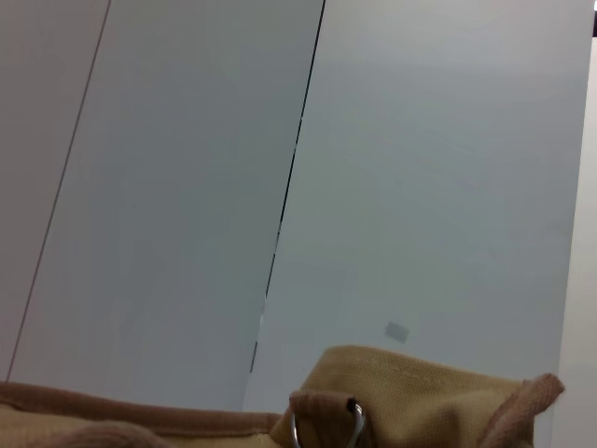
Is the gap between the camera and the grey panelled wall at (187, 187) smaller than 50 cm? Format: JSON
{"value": false}
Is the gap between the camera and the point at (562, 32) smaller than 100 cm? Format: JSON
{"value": true}
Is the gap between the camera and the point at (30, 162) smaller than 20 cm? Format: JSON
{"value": false}
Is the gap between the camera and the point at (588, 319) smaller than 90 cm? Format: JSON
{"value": false}
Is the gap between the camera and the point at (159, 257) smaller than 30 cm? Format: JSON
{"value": false}
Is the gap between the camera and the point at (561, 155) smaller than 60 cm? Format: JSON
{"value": false}
